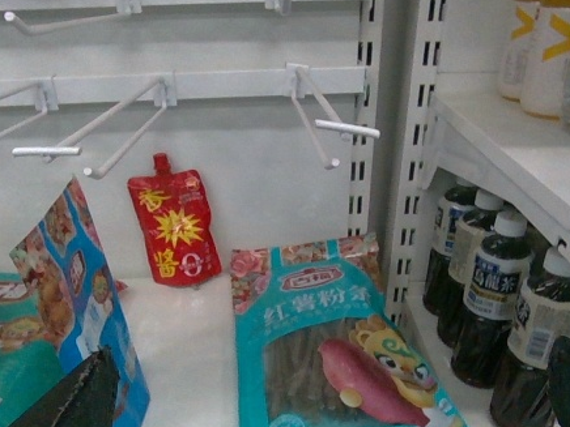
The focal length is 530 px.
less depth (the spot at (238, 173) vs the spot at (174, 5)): spot at (174, 5)
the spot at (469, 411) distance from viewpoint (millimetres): 569
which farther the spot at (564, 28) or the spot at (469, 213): spot at (469, 213)
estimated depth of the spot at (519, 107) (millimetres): 591
